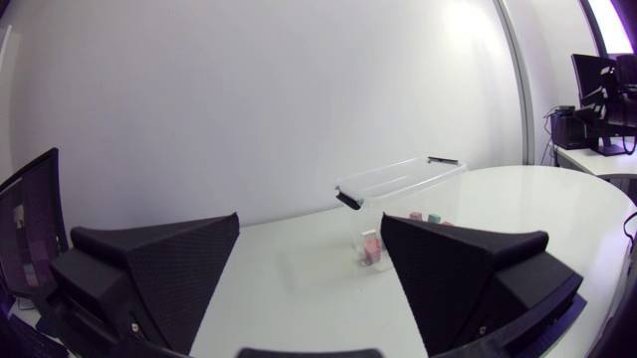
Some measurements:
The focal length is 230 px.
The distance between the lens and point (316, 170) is 0.820 m.
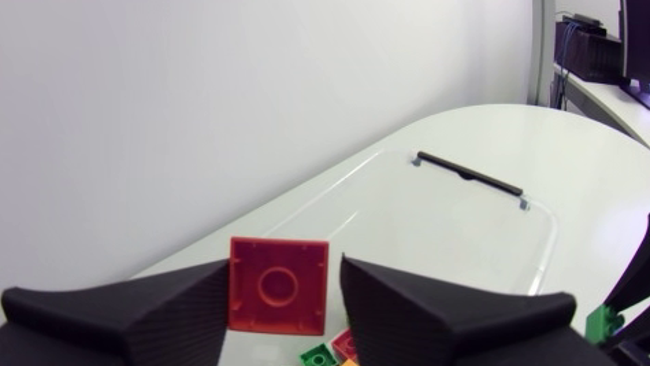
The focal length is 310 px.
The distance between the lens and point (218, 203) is 0.504 m.
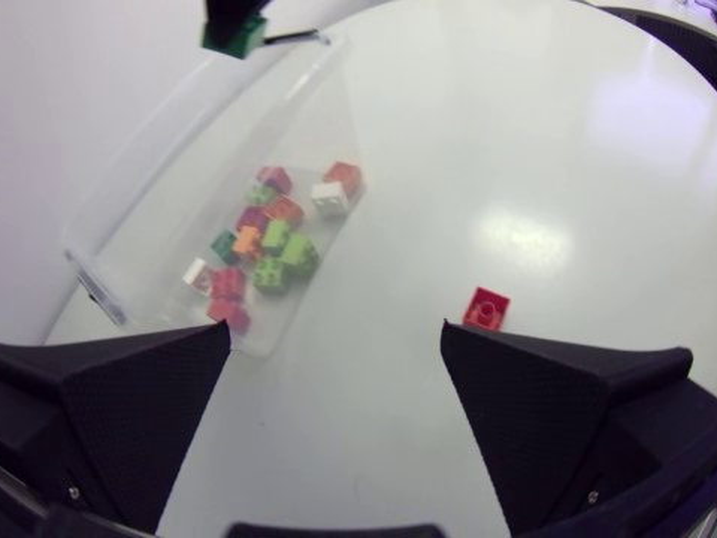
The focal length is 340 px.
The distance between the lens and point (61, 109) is 0.333 m.
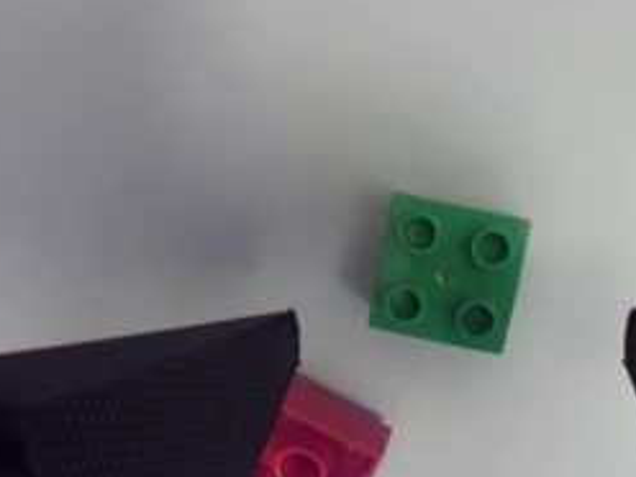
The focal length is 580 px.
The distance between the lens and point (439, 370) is 0.147 m.
